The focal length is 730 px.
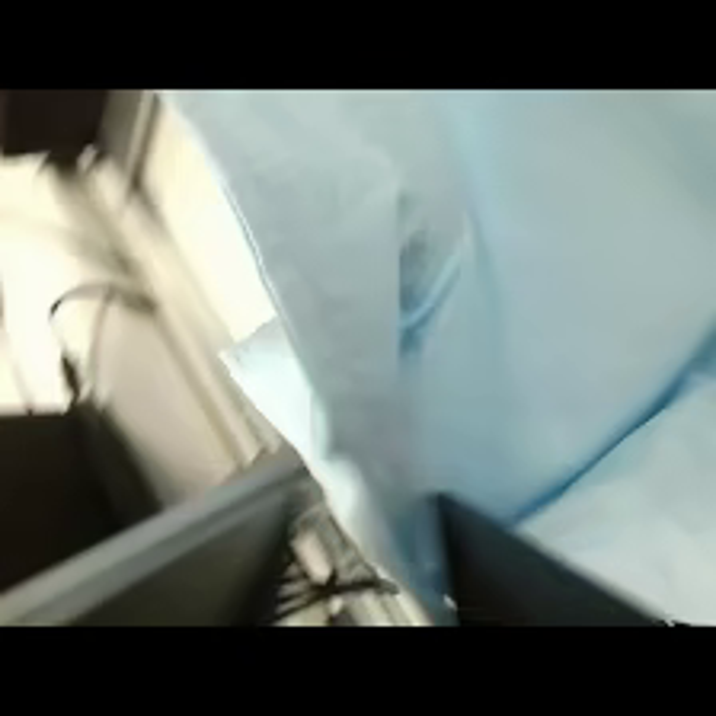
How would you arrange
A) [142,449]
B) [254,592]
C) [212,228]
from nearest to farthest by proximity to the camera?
[254,592]
[212,228]
[142,449]

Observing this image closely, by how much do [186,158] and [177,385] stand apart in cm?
18.8

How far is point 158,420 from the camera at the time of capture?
25.12 inches

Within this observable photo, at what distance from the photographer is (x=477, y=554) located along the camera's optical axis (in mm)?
130

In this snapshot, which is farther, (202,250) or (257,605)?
(202,250)

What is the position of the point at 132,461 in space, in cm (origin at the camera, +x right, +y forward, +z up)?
(-17.7, 72.4, -6.3)

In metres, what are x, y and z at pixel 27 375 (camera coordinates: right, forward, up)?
(-0.325, 0.836, 0.025)

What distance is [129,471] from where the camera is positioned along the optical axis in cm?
72.8

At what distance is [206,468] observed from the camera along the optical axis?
1.945 feet

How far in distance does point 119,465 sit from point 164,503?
0.227 ft

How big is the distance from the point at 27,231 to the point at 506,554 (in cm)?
69.1

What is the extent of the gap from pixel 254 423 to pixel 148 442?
197 mm

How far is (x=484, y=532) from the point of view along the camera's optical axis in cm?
13.7

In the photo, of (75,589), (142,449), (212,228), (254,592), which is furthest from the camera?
(142,449)

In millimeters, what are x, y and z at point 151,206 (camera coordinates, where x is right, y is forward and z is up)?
(-113, 515, 135)

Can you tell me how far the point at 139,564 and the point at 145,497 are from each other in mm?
415

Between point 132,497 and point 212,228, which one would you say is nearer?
point 212,228

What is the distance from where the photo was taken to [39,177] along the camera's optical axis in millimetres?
644

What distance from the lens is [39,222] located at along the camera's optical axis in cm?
68.0

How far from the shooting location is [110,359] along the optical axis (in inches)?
26.43

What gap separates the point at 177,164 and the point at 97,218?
148 mm

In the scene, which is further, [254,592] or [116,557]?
[116,557]

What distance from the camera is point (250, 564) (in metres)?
0.125
